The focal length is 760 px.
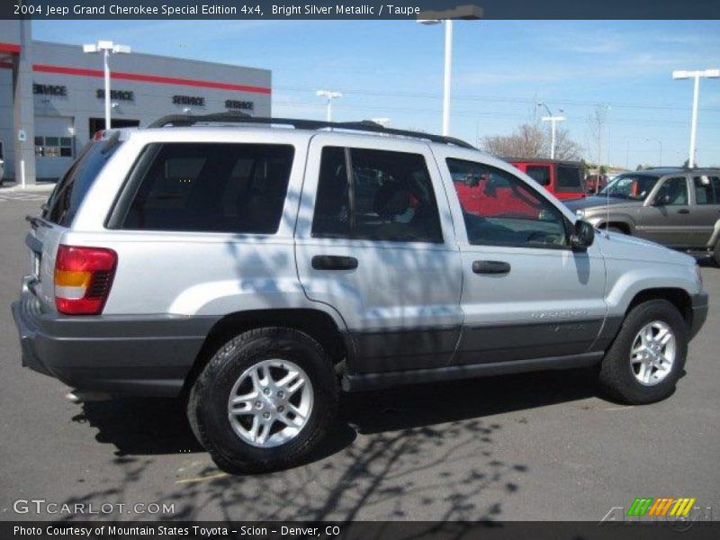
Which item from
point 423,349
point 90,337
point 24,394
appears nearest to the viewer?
point 90,337

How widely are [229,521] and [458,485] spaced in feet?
4.27

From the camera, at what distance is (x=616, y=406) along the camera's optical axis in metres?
5.82

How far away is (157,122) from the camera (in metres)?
4.63

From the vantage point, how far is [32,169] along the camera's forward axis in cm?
4000

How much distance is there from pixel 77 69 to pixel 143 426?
46916 millimetres

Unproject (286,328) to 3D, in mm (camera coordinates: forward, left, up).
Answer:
(4402, 427, -343)

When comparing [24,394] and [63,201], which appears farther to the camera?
[24,394]

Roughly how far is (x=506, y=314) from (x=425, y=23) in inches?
568

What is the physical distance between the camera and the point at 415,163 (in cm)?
491

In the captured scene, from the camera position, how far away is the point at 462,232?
490cm

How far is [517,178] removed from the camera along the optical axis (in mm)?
5316

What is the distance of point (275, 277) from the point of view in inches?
168

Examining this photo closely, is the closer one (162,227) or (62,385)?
(162,227)

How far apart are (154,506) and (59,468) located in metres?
0.80

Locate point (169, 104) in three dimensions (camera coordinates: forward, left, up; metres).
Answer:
(51.31, 12.92, 11.21)

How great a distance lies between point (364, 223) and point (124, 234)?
1.43m

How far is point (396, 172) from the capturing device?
486cm

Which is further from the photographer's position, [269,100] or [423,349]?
[269,100]

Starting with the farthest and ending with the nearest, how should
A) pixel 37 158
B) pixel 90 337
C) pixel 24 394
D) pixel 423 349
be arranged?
1. pixel 37 158
2. pixel 24 394
3. pixel 423 349
4. pixel 90 337

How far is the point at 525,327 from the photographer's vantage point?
5105mm

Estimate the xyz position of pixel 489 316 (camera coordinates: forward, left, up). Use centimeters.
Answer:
(495, -84, -30)

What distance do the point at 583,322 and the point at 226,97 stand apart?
50.9 meters
